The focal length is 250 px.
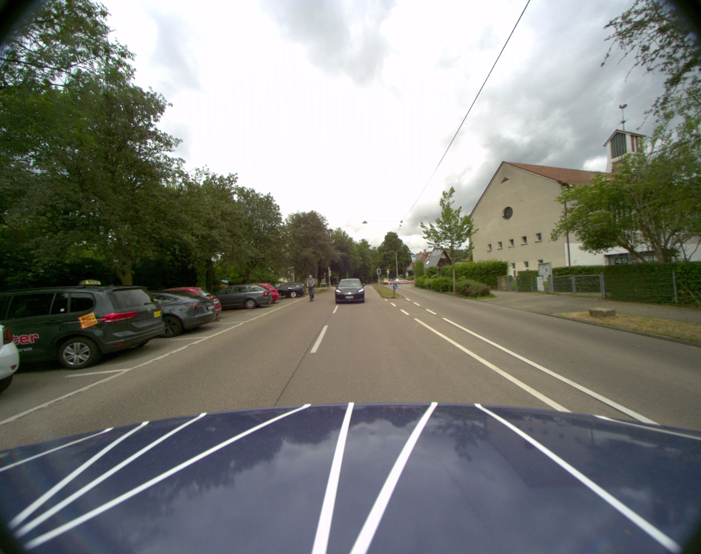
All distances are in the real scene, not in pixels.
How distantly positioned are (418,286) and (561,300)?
68.8 feet

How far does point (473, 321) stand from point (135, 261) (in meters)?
14.8

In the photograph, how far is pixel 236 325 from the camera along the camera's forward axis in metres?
9.71

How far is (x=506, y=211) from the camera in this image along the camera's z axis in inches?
1196

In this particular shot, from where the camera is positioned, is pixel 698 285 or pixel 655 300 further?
pixel 655 300

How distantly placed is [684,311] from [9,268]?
27.5m

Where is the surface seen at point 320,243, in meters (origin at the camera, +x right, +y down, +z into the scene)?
(-3.60, -4.21, 28.33)

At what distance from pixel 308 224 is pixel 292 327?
22.7 metres

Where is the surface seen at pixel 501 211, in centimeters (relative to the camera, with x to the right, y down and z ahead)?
(1874, -852, 3077)

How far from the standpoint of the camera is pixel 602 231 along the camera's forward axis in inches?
361

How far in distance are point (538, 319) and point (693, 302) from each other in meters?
4.43

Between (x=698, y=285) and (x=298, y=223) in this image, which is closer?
(x=698, y=285)

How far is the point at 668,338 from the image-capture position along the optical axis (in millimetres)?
5492

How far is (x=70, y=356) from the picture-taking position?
475cm

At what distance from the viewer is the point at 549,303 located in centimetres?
1164

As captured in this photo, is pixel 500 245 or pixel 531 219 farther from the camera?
pixel 500 245

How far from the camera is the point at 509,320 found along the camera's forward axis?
893 cm

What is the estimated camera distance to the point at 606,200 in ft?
33.5

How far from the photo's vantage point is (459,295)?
18.8 metres

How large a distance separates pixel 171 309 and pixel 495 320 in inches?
426

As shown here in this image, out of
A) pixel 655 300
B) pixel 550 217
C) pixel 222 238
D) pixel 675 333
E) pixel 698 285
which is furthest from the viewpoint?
pixel 550 217

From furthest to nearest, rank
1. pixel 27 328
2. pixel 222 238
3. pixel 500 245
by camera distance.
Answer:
pixel 500 245 > pixel 222 238 > pixel 27 328

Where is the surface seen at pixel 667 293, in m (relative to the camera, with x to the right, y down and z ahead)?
(11.03, 0.47, 8.60)
